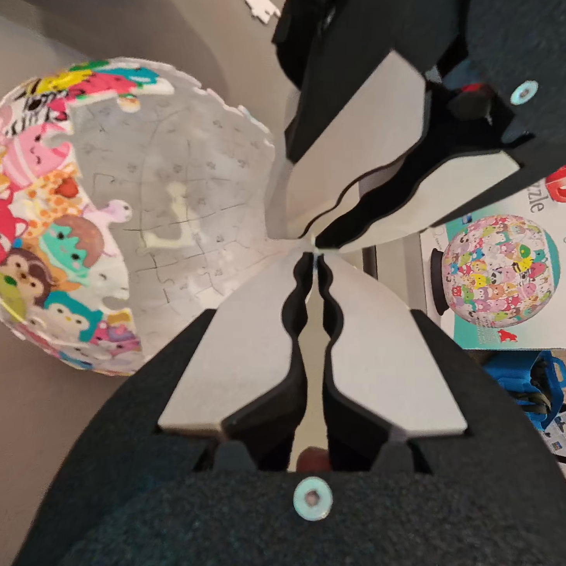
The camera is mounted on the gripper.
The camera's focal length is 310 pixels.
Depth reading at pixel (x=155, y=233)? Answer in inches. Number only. 4.0
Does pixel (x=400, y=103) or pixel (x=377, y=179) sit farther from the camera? pixel (x=377, y=179)
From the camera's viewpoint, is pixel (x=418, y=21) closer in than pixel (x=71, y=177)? Yes.
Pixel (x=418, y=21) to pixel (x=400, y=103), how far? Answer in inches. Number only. 0.7
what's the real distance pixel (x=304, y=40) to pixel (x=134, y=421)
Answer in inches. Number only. 4.1
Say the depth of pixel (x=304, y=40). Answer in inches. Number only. 3.4
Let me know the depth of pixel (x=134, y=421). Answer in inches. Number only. 2.7
